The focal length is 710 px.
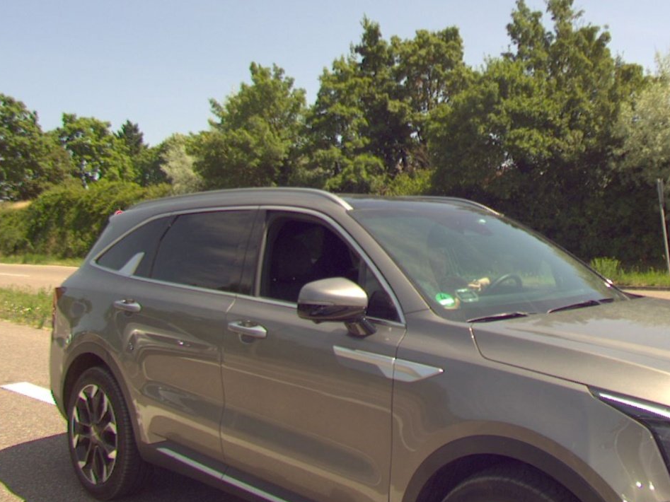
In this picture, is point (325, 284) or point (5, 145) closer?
point (325, 284)

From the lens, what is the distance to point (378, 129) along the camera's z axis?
1201 inches

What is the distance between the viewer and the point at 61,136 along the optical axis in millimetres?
83532

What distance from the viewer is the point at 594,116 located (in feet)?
76.0

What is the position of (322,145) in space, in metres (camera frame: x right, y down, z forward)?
(-0.45, -4.29, 29.64)

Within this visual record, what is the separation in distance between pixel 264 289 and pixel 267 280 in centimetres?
8

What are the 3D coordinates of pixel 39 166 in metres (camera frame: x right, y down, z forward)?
(-24.84, -7.05, 63.52)

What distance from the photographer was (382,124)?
3060cm

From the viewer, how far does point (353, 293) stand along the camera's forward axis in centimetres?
497

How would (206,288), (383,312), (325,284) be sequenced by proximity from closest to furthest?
(206,288) → (325,284) → (383,312)

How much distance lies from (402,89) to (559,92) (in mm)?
7891

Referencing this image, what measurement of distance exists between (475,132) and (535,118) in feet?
6.84

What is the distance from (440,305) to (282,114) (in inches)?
1095

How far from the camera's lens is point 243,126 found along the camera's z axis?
100 ft

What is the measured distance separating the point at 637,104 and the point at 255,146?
1529 cm

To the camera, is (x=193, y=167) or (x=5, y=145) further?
(x=5, y=145)

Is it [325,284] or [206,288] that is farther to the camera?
[325,284]

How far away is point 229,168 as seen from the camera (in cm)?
3024

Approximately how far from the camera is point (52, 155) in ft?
249

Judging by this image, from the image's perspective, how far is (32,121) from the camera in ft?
211

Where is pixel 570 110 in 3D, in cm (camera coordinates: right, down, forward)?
(895, -516, 2576)

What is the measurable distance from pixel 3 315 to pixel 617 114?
59.9 ft

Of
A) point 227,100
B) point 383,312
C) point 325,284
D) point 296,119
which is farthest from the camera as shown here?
point 227,100
